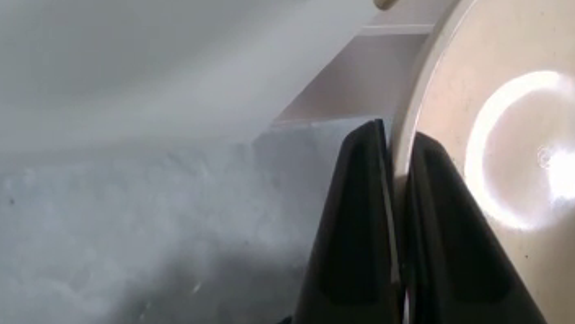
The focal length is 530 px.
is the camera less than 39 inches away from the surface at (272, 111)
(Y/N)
Y
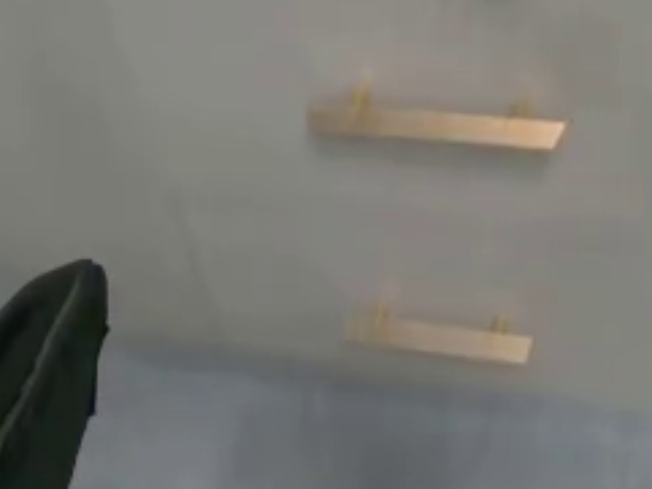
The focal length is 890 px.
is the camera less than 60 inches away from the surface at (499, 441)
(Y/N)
Y
